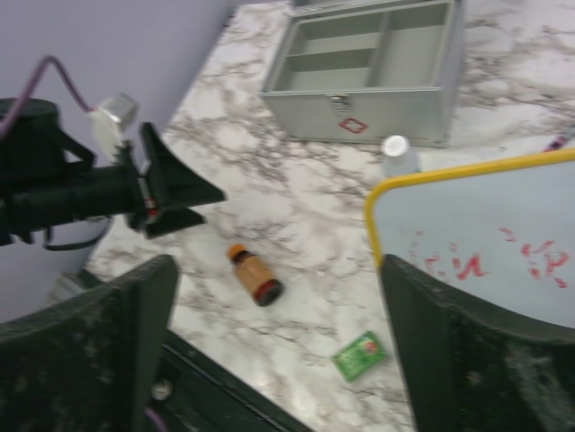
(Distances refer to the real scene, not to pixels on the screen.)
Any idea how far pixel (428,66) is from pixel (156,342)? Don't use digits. Forty-seven centimetres
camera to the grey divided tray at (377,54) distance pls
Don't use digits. Forty-seven centimetres
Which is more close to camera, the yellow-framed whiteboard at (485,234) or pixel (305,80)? The yellow-framed whiteboard at (485,234)
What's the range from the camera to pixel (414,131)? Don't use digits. Forty-eight centimetres
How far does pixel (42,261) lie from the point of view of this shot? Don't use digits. Sixty-nine centimetres
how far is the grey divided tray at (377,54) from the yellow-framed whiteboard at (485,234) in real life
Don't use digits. Thirty-three centimetres
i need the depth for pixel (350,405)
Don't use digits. Forty-one centimetres
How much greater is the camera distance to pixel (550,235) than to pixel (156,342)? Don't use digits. Ten centimetres
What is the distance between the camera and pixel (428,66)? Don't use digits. Forty-five centimetres
